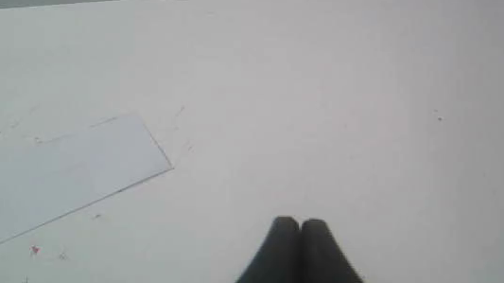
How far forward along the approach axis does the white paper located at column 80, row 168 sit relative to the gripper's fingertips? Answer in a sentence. Along the gripper's pointing direction, the white paper located at column 80, row 168 lies ahead of the fingertips by 10.8 in.
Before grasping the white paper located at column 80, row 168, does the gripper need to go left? Yes
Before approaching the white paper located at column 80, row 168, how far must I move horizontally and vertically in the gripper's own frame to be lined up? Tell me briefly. Move 7.5 in to the left and 4.2 in down.
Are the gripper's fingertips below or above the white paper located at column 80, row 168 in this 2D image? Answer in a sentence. In the 2D image, the gripper's fingertips are below the white paper located at column 80, row 168.
